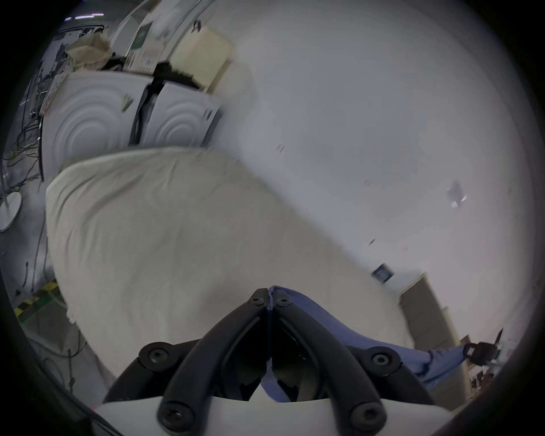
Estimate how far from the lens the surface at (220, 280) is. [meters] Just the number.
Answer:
0.398
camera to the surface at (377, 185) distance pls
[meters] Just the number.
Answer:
0.947
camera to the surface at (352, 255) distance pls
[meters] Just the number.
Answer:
1.148
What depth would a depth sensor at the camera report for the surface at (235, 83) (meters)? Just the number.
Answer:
1.042
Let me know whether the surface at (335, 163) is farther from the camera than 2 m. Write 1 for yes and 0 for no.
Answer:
0
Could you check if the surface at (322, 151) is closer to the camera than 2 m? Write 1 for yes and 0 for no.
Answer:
1
